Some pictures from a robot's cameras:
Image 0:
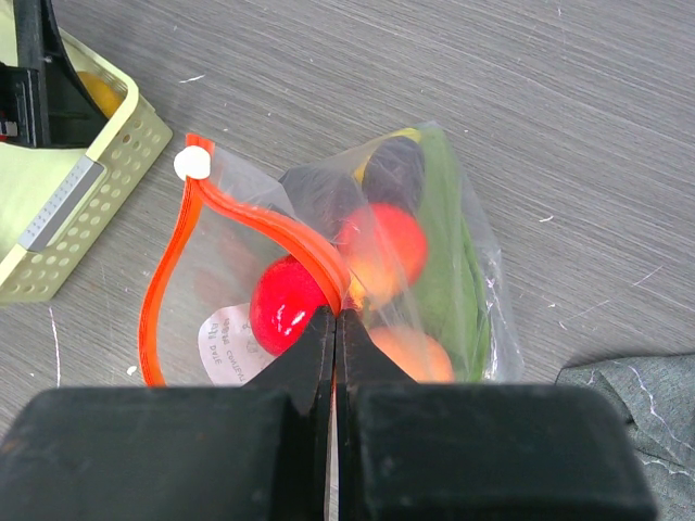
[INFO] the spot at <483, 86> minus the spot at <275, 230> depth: 22.4 centimetres
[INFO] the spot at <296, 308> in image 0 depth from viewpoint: 26.6 centimetres
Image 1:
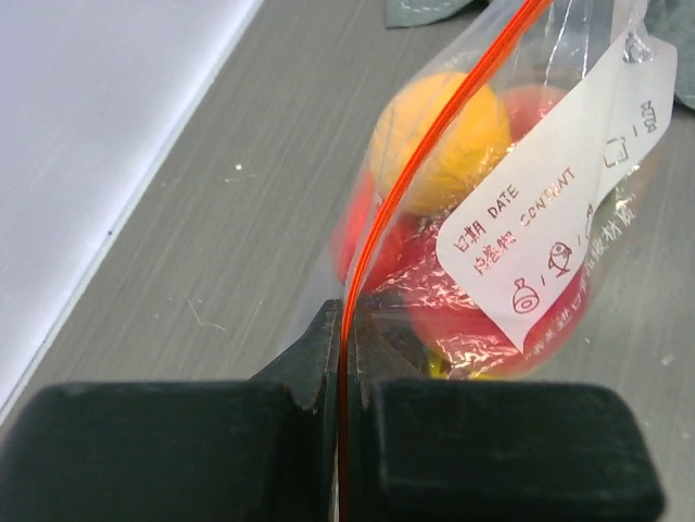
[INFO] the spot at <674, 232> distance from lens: 32.3 centimetres
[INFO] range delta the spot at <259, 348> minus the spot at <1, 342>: -5.9 centimetres
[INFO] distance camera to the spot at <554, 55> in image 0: 37.4 centimetres
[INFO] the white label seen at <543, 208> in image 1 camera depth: 14.8 centimetres
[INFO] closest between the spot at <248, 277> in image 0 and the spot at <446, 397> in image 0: the spot at <446, 397> in image 0
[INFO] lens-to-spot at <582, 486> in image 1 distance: 3.0 centimetres
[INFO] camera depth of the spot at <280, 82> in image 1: 50.3 centimetres
